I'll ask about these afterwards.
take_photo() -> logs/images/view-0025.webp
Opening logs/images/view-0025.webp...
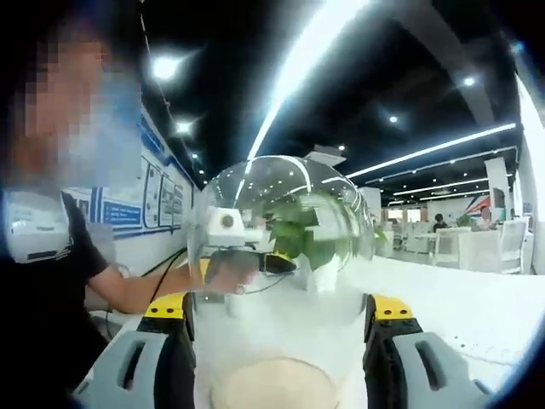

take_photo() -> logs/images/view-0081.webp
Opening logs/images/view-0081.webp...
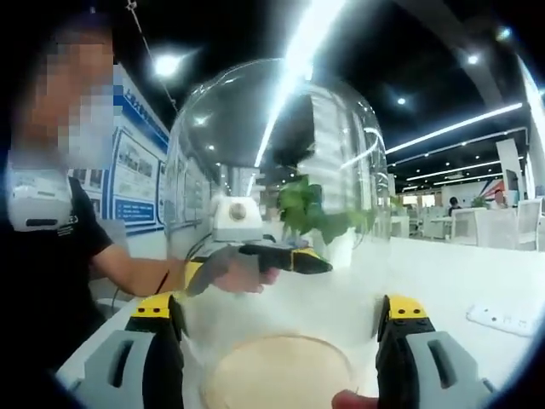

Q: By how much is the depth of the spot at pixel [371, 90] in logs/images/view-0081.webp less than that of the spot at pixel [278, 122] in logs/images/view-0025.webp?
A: 0.91 m.
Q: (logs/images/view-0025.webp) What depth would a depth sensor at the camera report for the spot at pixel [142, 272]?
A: ~2.05 m.
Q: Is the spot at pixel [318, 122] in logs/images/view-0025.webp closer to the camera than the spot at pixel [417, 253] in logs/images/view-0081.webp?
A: No.
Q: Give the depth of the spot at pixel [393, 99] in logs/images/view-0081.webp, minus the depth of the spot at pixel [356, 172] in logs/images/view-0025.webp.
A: -2.45 m.
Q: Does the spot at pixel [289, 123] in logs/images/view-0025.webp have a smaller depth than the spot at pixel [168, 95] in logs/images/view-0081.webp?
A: No.
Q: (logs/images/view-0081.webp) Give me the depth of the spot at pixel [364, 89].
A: ~2.11 m.
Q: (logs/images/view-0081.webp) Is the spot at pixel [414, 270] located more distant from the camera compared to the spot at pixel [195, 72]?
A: No.
